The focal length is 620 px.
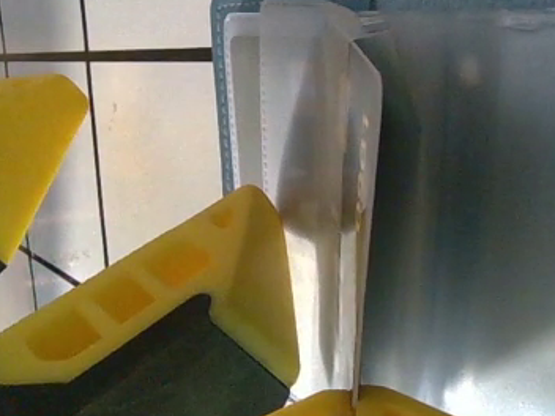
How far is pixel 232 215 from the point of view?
0.422 ft

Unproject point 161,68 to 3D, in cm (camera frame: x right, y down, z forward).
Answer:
(-3.6, -4.3, 19.7)

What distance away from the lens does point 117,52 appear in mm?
218

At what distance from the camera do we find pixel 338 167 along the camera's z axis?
123 mm

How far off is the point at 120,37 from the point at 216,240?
120 mm

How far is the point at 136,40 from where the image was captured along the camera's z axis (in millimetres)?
206

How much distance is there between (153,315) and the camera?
10.8cm

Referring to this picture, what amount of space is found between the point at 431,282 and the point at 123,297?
0.06 m

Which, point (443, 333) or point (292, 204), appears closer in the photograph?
point (443, 333)

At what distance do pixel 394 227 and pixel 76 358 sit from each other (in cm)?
6.0

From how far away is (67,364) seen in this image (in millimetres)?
101

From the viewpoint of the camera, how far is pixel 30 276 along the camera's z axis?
0.34 m

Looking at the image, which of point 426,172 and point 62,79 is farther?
point 62,79

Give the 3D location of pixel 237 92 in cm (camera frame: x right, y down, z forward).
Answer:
(-0.9, -2.8, 15.2)

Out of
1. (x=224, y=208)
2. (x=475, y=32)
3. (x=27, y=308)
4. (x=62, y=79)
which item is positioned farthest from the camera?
(x=27, y=308)

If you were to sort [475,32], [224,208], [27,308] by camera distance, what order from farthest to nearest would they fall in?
[27,308]
[224,208]
[475,32]

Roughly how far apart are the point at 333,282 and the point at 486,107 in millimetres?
50

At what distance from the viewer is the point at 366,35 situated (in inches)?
4.59

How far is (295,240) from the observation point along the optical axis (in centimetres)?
14.0

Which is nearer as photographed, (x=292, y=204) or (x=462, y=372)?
(x=462, y=372)

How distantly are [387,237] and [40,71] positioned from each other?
21.3cm

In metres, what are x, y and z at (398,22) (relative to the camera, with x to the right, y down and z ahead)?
(0.023, -0.035, 0.117)
